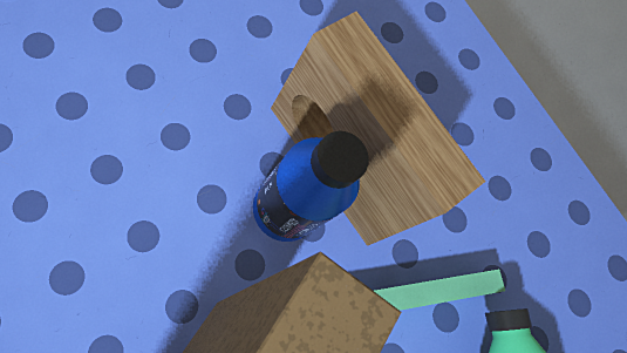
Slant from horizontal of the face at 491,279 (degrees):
0
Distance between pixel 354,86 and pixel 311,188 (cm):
7
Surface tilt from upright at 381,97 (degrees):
90
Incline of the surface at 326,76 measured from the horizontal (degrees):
90
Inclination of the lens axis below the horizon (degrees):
66
